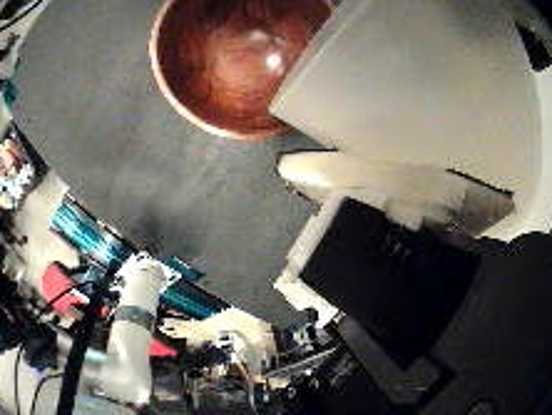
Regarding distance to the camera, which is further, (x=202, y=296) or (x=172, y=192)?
(x=202, y=296)

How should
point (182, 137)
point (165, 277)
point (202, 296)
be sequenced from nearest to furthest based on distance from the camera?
point (182, 137), point (165, 277), point (202, 296)

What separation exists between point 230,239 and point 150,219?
0.151m

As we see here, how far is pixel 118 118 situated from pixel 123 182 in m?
0.104

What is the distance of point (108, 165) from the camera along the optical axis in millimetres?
234

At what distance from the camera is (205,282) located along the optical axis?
0.393m

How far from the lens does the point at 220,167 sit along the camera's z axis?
28.4 cm

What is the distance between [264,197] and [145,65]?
0.905ft

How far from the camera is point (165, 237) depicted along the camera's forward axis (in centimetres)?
31.8

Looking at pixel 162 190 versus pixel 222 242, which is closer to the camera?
pixel 162 190

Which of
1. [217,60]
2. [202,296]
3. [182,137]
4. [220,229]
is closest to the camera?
[217,60]

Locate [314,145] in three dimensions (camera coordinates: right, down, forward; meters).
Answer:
(0.063, -0.101, 0.300)

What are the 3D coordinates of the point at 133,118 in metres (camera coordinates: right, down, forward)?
(-0.204, -0.131, 0.216)

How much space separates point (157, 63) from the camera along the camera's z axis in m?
0.125

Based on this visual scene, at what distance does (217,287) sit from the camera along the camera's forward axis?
0.408 metres

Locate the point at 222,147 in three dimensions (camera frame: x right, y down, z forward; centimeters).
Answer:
(-7.9, -8.9, 27.1)

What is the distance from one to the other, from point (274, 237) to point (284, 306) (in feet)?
0.855

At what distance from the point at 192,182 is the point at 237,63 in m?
0.185

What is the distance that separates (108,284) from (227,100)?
25.24 inches

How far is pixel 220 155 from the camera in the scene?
0.903 ft

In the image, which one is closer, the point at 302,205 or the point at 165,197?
the point at 165,197

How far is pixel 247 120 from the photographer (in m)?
0.185

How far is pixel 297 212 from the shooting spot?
0.354m
